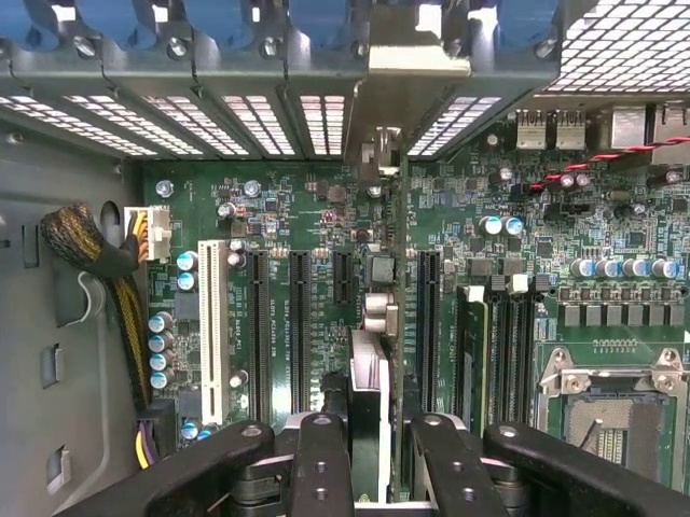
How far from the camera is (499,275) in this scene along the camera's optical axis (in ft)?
0.62

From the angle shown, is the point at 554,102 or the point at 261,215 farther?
the point at 261,215

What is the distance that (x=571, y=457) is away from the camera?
9.3 cm

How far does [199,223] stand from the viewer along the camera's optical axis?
203mm

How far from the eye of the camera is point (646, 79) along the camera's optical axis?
0.501 ft

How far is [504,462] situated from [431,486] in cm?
2.8

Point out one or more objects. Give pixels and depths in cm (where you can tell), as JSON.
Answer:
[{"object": "green motherboard", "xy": [604, 217], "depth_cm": 20.6}, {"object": "gpu", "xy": [381, 322]}]

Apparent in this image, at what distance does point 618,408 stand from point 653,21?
17.8cm

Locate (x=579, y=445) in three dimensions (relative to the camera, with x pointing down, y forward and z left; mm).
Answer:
(91, 211, -118)

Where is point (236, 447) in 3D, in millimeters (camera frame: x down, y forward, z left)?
(42, 96, 24)

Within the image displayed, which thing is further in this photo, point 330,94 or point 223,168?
point 223,168

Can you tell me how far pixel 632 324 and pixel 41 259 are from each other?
0.25 metres

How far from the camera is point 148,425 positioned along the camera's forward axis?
0.19 metres

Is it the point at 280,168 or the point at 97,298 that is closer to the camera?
the point at 97,298

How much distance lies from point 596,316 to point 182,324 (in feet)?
0.66

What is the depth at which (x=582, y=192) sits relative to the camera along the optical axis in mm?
204

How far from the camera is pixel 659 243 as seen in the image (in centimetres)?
20.7

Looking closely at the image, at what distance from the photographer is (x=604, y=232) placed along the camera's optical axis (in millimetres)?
206
